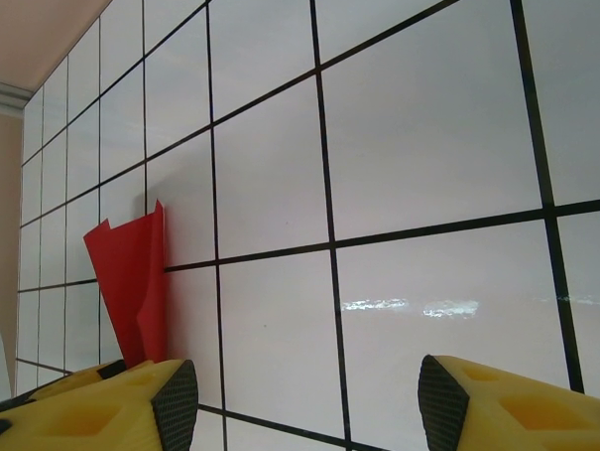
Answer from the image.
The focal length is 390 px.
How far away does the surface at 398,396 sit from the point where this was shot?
It's about 7.0 inches away.
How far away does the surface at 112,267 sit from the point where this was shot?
It's about 12.9 inches away.
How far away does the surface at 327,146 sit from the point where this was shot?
It's about 8.5 inches away.
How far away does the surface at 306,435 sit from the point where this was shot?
It's about 8.3 inches away.
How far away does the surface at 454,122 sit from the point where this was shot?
It's about 6.7 inches away.
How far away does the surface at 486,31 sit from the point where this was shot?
It's about 6.4 inches away.
